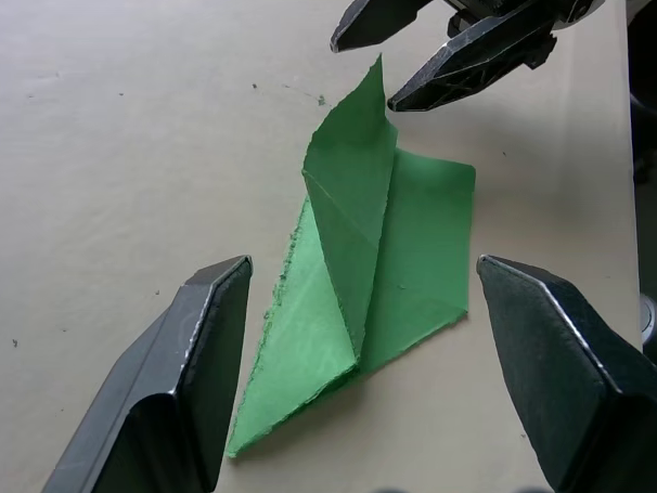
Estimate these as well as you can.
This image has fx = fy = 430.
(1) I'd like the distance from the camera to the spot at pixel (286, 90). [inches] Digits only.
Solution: 7.9
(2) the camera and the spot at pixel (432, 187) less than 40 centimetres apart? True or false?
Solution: True
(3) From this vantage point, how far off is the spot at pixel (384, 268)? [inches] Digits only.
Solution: 6.6
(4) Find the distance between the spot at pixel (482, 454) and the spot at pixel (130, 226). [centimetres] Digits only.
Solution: 13.7
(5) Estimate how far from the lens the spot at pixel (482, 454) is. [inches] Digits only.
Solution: 5.5
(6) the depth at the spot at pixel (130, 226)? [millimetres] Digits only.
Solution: 140
